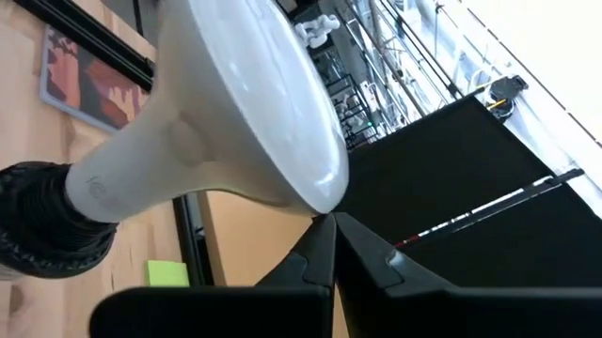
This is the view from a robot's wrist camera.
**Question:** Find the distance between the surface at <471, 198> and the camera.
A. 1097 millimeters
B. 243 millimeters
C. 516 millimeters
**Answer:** A

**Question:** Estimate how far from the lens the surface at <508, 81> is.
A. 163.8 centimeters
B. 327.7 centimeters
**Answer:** B

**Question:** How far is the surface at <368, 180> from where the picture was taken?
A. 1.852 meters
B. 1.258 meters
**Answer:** B

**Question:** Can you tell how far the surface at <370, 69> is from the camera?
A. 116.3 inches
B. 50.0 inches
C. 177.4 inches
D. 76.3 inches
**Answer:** C

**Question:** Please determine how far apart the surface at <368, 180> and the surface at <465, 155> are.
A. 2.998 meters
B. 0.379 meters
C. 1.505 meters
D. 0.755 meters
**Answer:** B

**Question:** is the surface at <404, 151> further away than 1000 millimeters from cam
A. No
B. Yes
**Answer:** B

